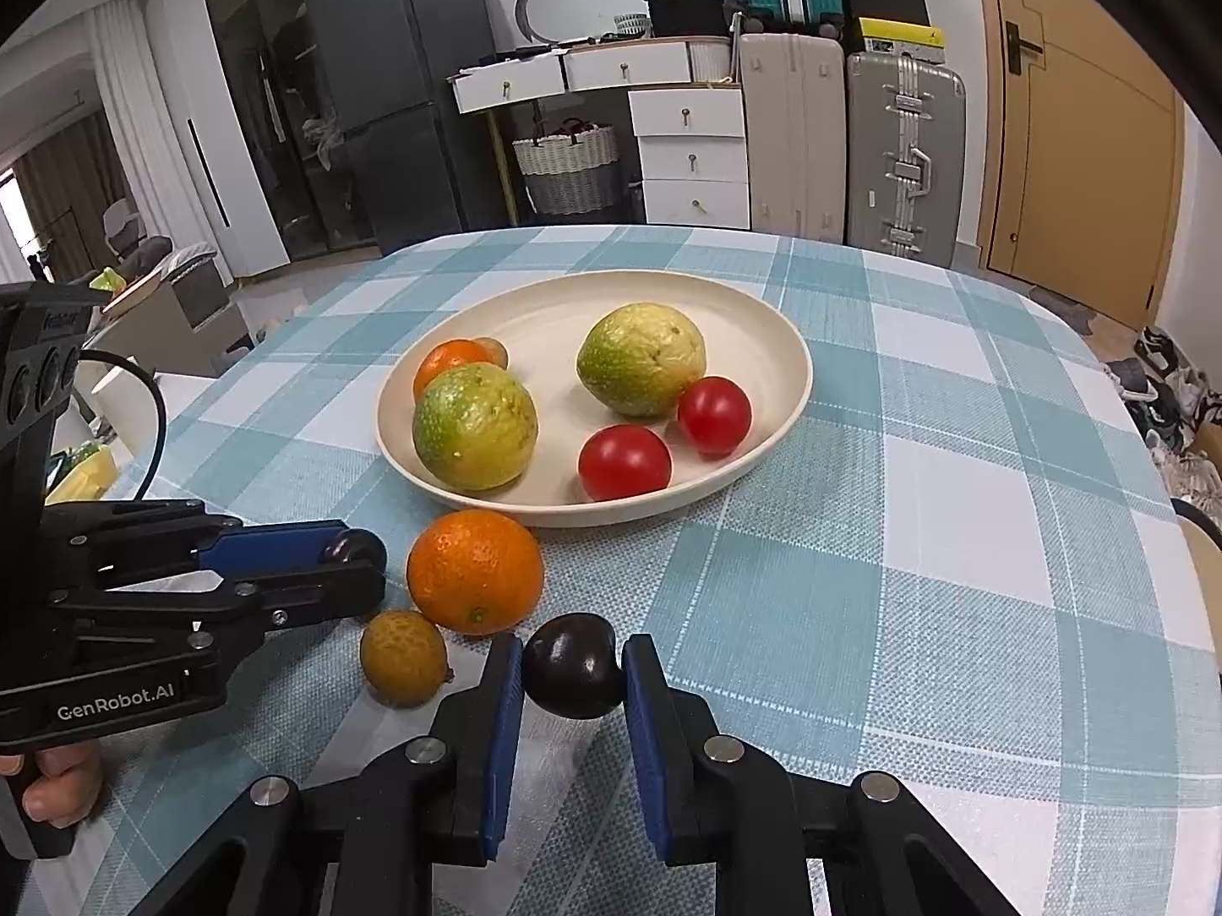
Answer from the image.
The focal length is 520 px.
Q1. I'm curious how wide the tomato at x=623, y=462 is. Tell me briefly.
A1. About 31 millimetres.

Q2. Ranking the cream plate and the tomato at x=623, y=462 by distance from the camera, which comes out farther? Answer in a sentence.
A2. I'd go with the cream plate.

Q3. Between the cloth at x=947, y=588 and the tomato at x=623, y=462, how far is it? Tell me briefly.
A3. About 123 millimetres.

